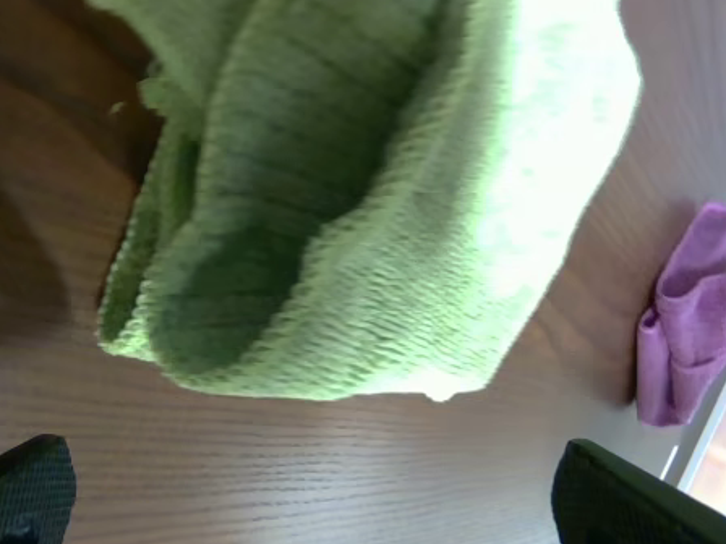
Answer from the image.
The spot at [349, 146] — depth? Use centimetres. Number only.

9.9

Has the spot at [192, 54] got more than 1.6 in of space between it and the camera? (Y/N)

Y

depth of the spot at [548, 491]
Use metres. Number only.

0.458

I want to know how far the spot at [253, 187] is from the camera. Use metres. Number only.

0.092

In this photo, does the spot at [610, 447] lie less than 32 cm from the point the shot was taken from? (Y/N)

N

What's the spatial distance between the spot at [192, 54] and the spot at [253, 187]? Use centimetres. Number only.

2.5

